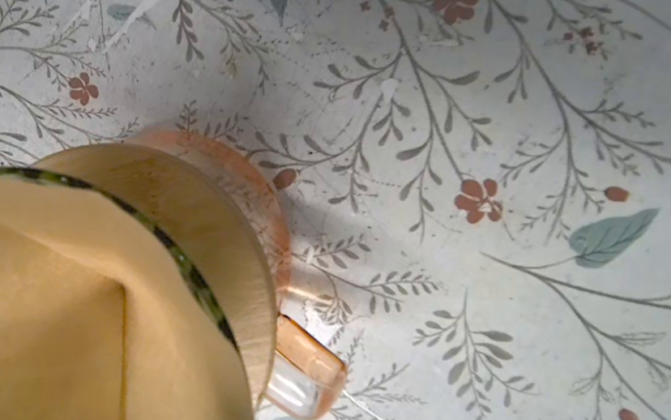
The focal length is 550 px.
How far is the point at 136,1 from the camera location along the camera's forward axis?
0.231 meters

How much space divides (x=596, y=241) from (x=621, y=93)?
2.16 inches

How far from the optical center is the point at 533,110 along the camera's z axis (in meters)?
0.250

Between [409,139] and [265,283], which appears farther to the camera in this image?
[409,139]

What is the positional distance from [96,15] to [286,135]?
0.333 feet

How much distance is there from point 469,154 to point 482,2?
0.057 metres

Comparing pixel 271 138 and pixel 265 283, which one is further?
pixel 271 138

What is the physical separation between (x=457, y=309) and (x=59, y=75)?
8.07 inches

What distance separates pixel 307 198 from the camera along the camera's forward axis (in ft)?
0.818

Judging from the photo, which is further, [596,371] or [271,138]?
[596,371]

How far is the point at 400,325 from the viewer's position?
0.853ft

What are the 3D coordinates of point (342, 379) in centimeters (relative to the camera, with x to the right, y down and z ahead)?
(0.0, 5.8, 20.7)

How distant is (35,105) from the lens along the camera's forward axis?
0.234 m

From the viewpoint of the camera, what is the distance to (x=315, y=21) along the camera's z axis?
238 millimetres

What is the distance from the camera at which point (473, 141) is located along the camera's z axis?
250mm

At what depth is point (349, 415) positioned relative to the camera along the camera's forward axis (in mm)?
265

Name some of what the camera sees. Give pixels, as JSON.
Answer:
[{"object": "orange glass mug", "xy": [302, 382]}]

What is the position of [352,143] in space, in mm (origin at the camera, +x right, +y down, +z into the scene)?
(4, -27, 247)
